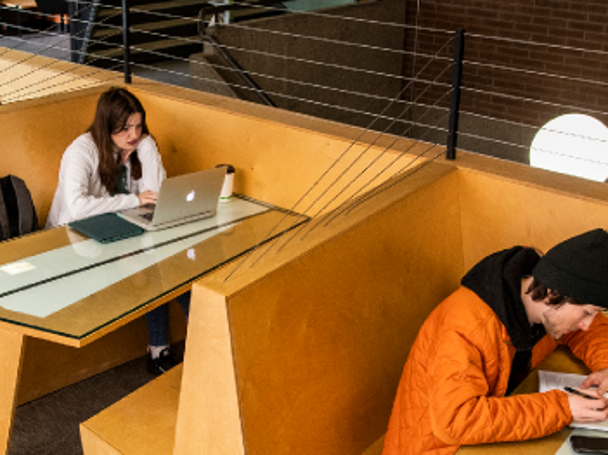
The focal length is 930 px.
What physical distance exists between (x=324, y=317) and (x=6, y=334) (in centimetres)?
111

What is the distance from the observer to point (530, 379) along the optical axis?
2.62 meters

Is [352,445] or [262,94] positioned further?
[262,94]

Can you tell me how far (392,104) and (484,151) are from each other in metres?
0.86

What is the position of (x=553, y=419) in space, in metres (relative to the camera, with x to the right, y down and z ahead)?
(0.61, 0.47, 2.30)

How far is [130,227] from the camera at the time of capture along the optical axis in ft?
11.6

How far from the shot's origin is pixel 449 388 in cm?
230

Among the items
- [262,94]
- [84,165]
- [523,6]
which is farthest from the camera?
[523,6]

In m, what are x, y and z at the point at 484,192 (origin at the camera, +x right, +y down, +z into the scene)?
(0.63, -0.12, 3.31)

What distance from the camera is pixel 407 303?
120 inches

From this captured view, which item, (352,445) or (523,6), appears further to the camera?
(523,6)

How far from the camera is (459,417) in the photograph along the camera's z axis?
2267 millimetres

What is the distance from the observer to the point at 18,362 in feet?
9.85

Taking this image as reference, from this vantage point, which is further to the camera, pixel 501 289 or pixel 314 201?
pixel 314 201

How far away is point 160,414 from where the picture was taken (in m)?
2.91

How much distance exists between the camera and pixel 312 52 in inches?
283

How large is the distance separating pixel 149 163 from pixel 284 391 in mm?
1854

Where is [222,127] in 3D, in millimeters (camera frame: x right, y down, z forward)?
(-365, -445, 4177)

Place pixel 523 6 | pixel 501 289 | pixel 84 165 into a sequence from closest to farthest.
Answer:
pixel 501 289 < pixel 84 165 < pixel 523 6

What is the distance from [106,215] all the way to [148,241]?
30 centimetres

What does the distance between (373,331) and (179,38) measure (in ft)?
18.5

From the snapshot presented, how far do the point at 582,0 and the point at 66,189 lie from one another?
15.8 feet

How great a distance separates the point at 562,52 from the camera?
24.4 feet
